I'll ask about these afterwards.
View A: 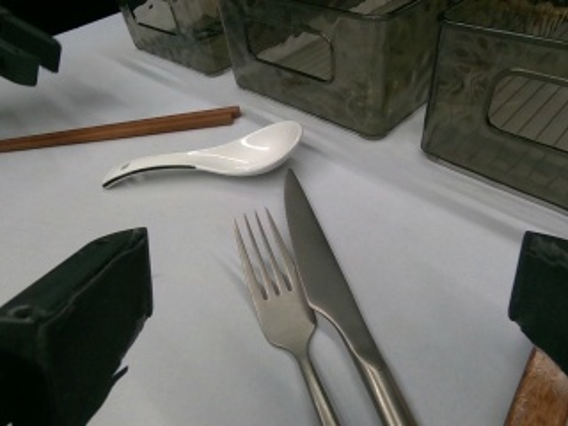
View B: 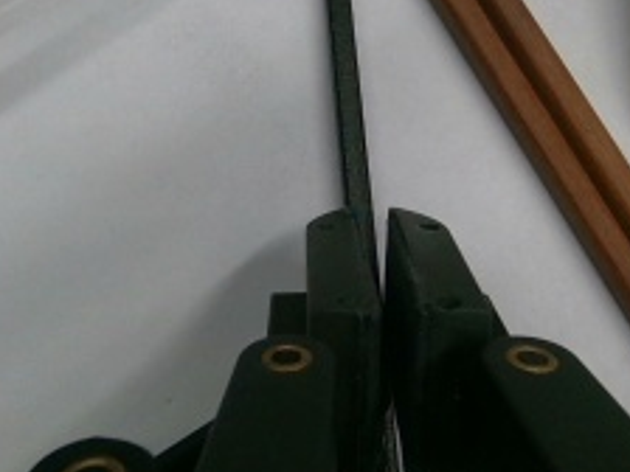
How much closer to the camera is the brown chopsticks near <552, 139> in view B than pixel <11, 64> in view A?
5.5 in

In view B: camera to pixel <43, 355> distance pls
4.3 in

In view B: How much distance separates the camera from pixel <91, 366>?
4.3 in

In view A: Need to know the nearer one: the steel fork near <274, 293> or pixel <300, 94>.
the steel fork near <274, 293>

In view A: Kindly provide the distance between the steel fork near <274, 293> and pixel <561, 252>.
4.8 in

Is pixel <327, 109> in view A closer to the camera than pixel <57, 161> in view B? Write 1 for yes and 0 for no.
0

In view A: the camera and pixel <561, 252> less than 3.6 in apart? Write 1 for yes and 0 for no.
1

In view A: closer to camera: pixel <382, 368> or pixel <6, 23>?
pixel <382, 368>

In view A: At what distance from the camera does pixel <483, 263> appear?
6.7 in

